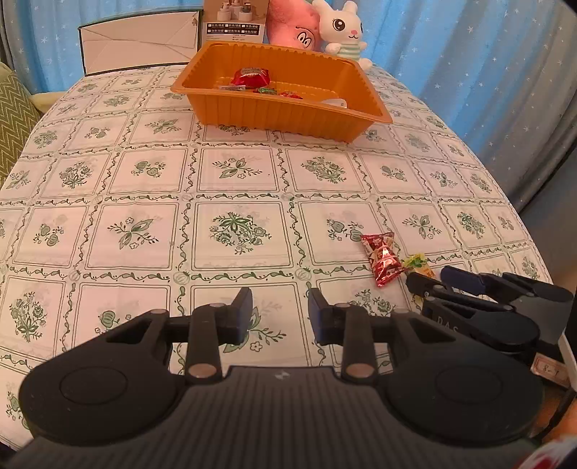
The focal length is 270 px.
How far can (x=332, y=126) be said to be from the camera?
325 millimetres

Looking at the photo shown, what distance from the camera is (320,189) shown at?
0.942 ft

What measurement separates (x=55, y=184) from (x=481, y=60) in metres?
1.14

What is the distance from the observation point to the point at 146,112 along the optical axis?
1.100 ft

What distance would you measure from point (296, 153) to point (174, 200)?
155mm

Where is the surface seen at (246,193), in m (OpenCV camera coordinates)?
(-0.035, -0.035, 0.269)

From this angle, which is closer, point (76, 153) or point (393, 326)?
point (393, 326)

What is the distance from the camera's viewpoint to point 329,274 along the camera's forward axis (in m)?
0.23

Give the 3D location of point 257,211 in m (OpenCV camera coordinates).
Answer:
(-0.023, -0.016, 0.256)

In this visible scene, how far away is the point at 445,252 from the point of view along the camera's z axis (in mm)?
262

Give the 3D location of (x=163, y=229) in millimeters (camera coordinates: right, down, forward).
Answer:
(-107, 1, 227)

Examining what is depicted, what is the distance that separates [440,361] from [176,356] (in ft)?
0.55

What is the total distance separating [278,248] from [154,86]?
14.81 inches

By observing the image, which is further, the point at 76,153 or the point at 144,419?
the point at 76,153

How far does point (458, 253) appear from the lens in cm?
26.4

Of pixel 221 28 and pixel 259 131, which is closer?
pixel 259 131

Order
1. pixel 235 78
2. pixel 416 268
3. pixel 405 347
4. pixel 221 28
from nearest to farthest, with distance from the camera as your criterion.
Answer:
pixel 405 347
pixel 416 268
pixel 235 78
pixel 221 28

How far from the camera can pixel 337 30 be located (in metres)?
0.45

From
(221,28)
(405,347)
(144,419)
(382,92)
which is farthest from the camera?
(382,92)

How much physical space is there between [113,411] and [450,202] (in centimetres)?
39.7

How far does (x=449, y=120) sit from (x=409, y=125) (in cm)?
57.8

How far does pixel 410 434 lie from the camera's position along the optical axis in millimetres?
37

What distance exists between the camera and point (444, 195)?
328 millimetres
